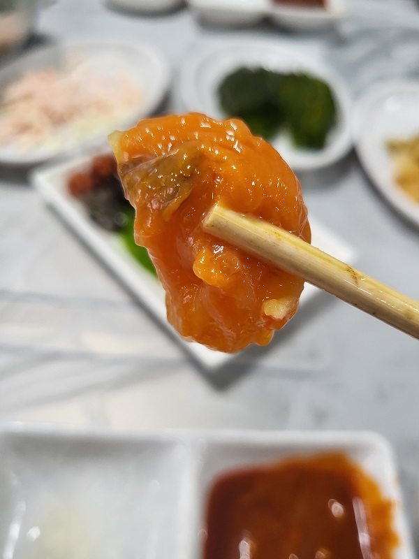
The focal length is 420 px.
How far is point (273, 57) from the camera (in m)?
0.327
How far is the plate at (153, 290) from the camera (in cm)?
25.7
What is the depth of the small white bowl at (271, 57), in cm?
33.8
